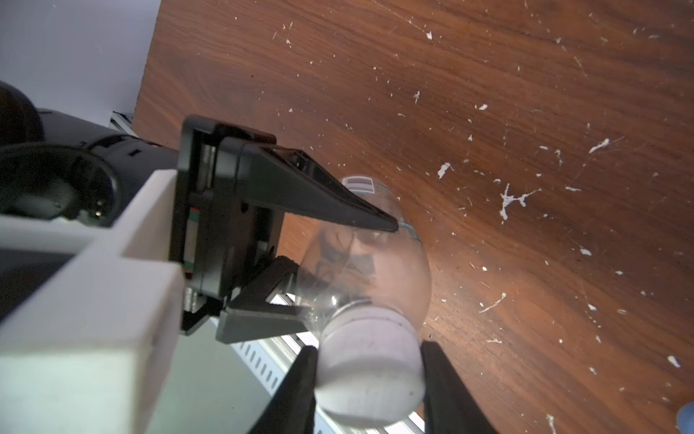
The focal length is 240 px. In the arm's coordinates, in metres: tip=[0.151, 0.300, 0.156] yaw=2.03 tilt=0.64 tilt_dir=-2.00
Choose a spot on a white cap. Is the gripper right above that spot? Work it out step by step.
White cap: pixel (369, 369)
Where the gripper would land: (360, 357)
Offset right in the picture ≈ 0.011 m
Offset up in the picture ≈ 0.007 m (measured in the arm's xy plane; from this camera angle, the point appears below the landing spot)
Picture right, in the arm's axes = (cos(yaw), sin(yaw)) = (cos(2.03), sin(2.03)) = (-0.443, 0.896)
Picture up, in the arm's axes = (-sin(yaw), cos(yaw)) = (-0.896, -0.443)
Move = offset right · picture right + offset up · picture up = 0.011 · (-0.443, 0.896) + 0.007 · (-0.896, -0.443) = (-0.011, 0.007) m
Goal = tip + move = (0.151, 0.300) + (-0.011, 0.007) = (0.140, 0.307) m
Length of the move = √((-0.011)² + 0.007²) = 0.013 m
Lined up (within 0.02 m)? 0.013 < 0.02, so yes
